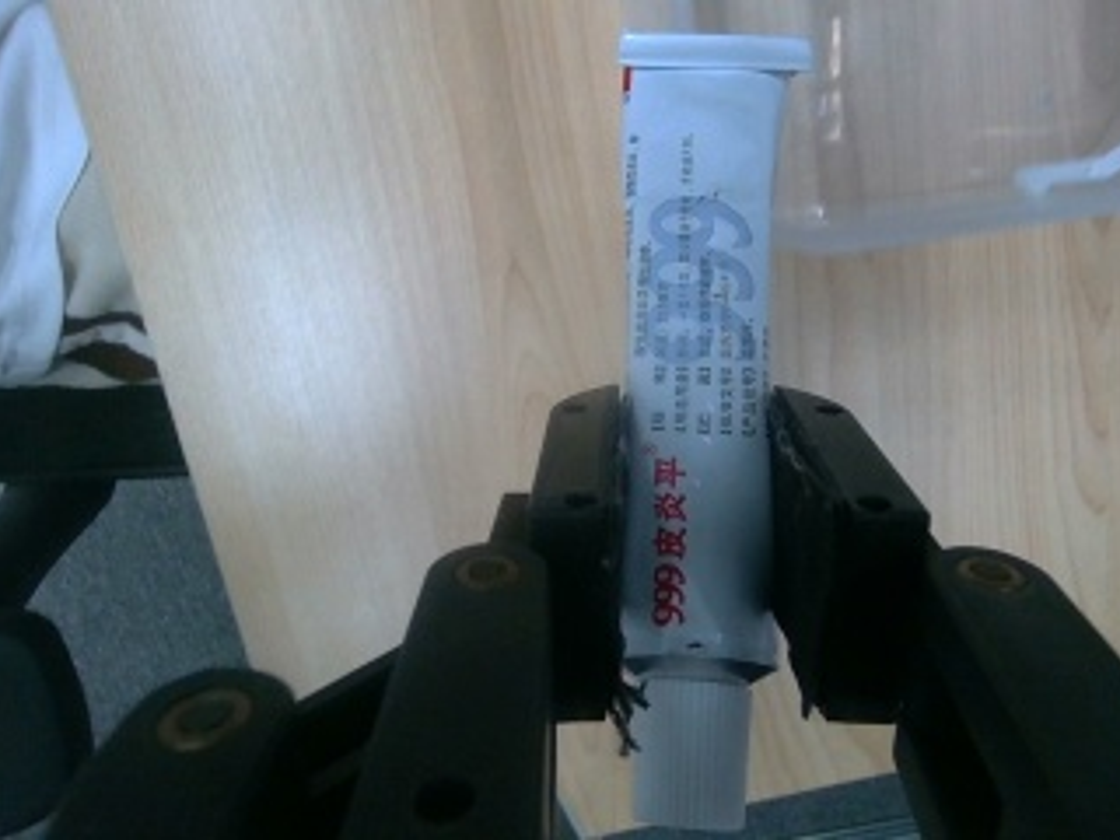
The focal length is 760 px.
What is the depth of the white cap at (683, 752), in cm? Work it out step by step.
True span ≈ 1.4 cm
Edges: (640, 750), (748, 756)
Span in pixels = √((748 − 640)² + (756 − 750)²) = 108 px
Depth = focal length × true span / span in pixels = 760 × 1.4 / 108 = 9.9 cm
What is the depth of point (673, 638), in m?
0.09
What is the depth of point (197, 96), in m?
0.24
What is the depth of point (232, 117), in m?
0.24
